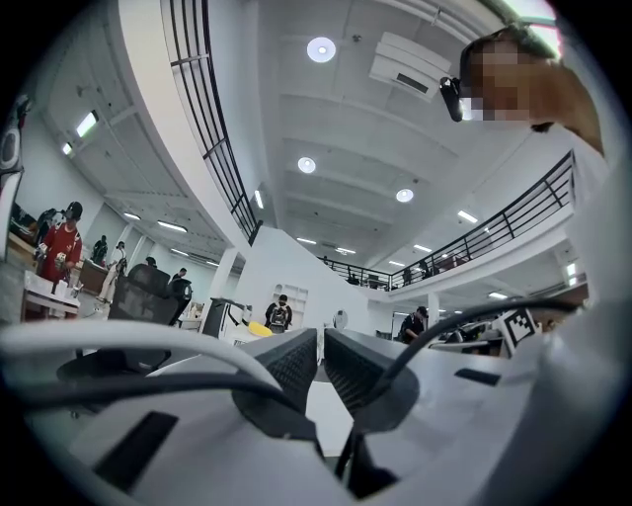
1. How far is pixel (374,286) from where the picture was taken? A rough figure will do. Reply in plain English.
From the lens, pixel (374,286) is about 229in away.
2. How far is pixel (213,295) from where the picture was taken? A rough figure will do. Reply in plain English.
From the lens, pixel (213,295) is about 117in away.
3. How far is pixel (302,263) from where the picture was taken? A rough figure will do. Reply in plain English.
From the lens, pixel (302,263) is about 177in away.
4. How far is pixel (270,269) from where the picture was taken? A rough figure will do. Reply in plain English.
From the lens, pixel (270,269) is about 169in away.
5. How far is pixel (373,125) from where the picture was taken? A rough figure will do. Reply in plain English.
From the lens, pixel (373,125) is about 126in away.
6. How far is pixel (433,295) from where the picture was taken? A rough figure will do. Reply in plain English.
From the lens, pixel (433,295) is about 138in away.
